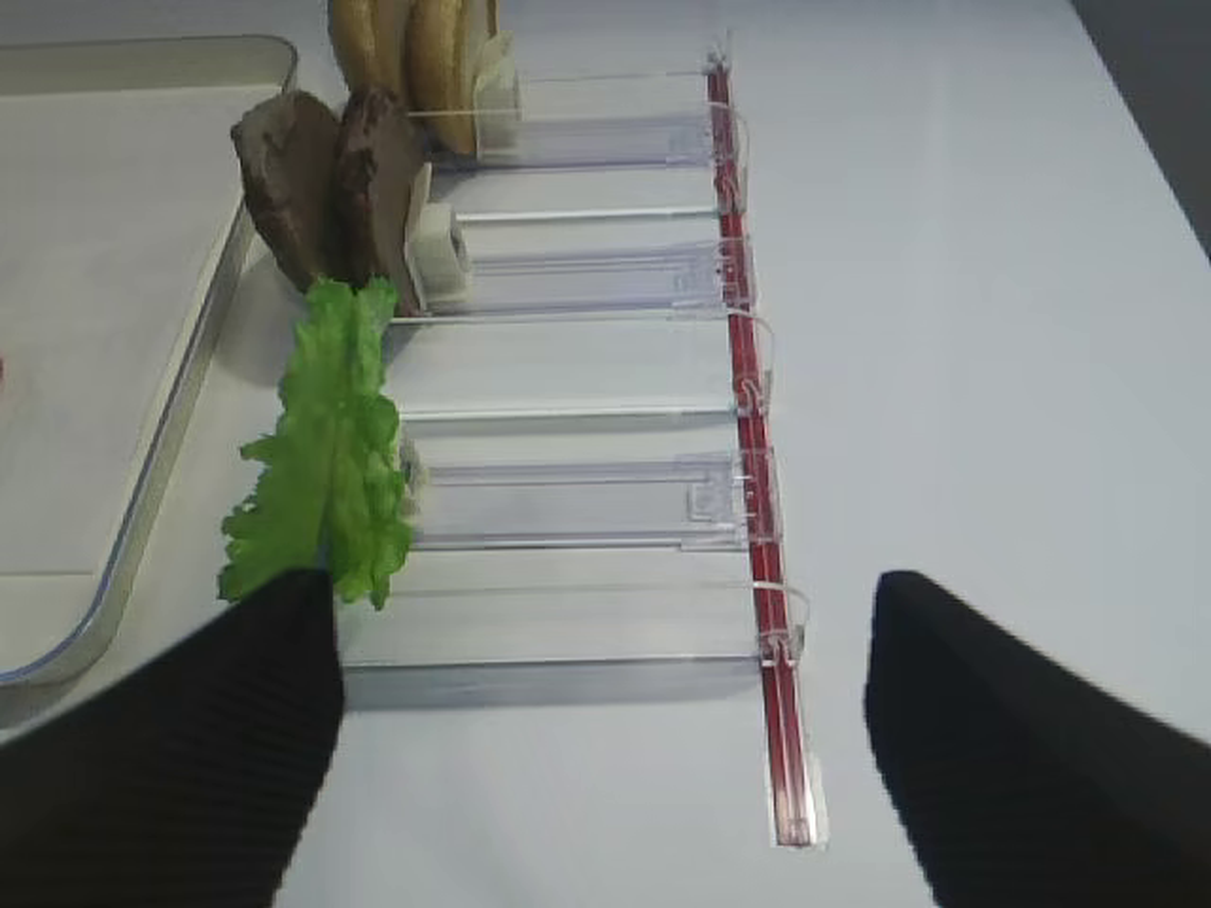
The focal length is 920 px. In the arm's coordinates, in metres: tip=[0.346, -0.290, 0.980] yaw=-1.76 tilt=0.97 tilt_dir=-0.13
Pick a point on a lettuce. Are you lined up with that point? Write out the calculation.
Lettuce: at (322, 509)
Going straight down, the gripper lands at: (650, 852)
Gap right in the picture ≈ -0.089 m
Gap up in the picture ≈ 0.079 m
Picture right, in the arm's axes = (cos(yaw), sin(yaw)) = (cos(-1.76), sin(-1.76)) = (-0.188, -0.982)
Picture up, in the arm's axes = (-sin(yaw), cos(yaw)) = (0.982, -0.188)
Move = gap right × picture right + gap up × picture up = -0.089 × (-0.188, -0.982) + 0.079 × (0.982, -0.188) = (0.094, 0.073) m
Goal = tip + move = (0.346, -0.290) + (0.094, 0.073) = (0.440, -0.217) m
Length of the move = √(0.094² + 0.073²) = 0.119 m
Lined up (within 0.02 m)? 0.119 ≥ 0.02, so no
